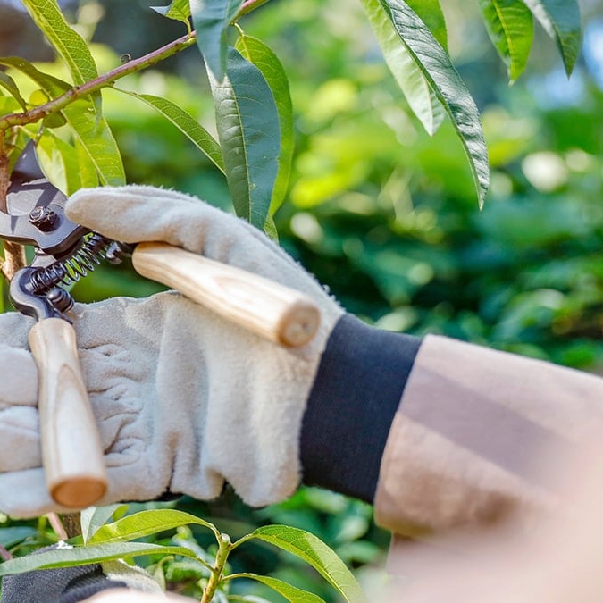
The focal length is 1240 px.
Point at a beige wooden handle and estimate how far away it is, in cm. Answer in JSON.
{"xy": [231, 292], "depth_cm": 58.0}
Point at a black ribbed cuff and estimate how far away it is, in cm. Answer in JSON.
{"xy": [354, 406], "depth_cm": 60.1}
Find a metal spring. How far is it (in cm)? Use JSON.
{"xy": [71, 265], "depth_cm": 69.4}
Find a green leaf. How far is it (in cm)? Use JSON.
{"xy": [82, 556], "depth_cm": 68.6}
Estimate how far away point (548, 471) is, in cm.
55.7
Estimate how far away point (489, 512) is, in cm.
57.0
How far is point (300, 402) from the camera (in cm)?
60.9
